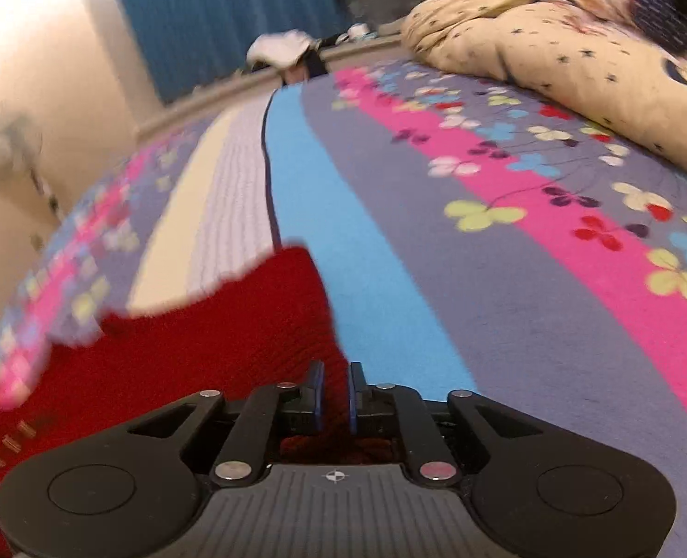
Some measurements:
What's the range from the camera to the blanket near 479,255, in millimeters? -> Looks like 271 mm.
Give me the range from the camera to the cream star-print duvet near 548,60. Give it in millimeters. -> Approximately 456 mm.
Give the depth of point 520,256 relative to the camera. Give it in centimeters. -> It's about 25.8 cm away.
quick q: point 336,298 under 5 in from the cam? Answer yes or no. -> no
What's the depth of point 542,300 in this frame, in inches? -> That's 8.7 in.
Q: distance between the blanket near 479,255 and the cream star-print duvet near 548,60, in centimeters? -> Around 49.2 cm.
